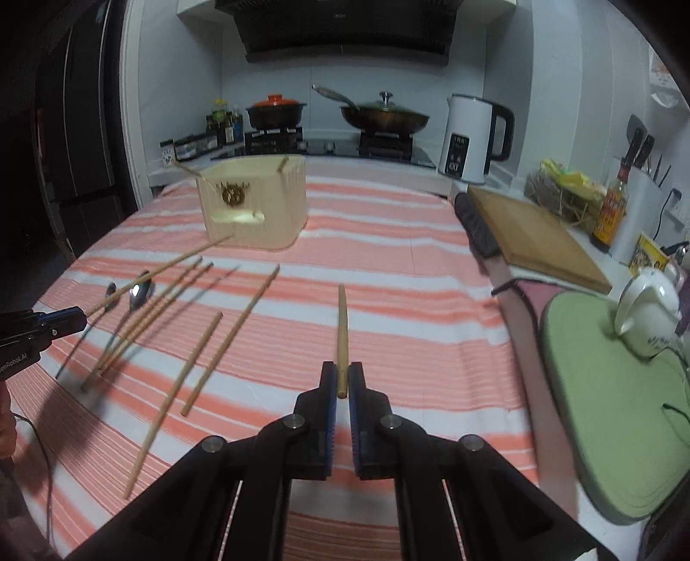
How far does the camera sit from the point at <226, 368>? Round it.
24 centimetres
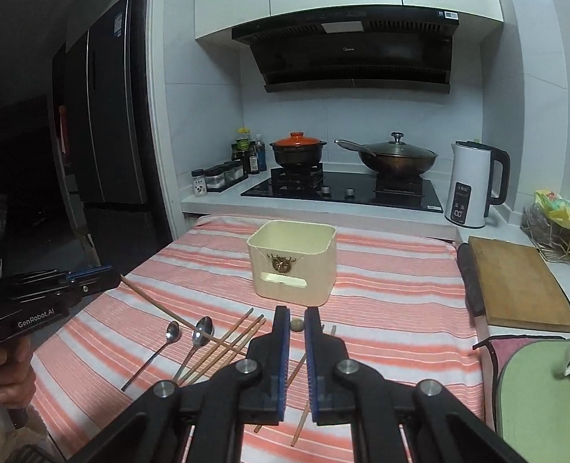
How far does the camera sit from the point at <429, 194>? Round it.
91 centimetres
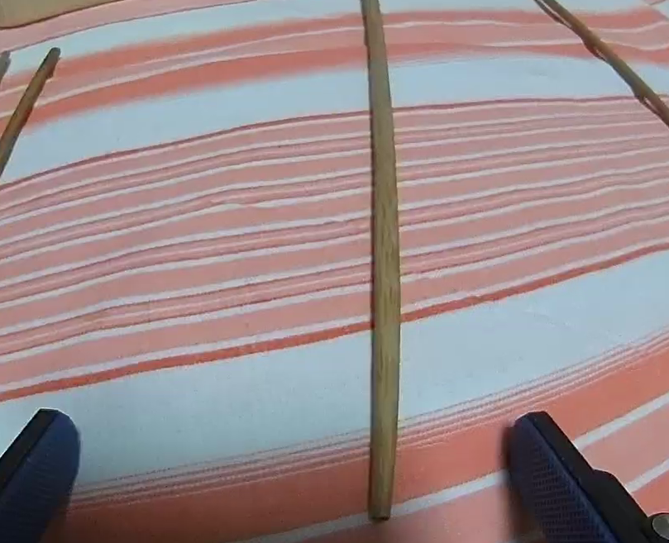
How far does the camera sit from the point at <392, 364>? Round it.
12 centimetres
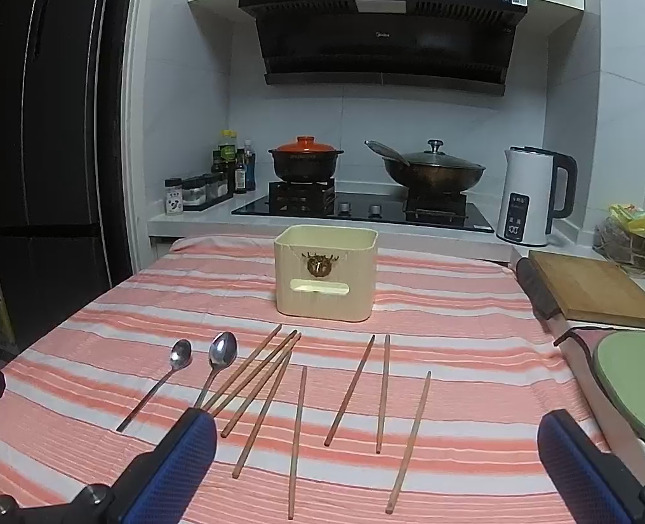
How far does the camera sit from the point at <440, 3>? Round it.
93 centimetres
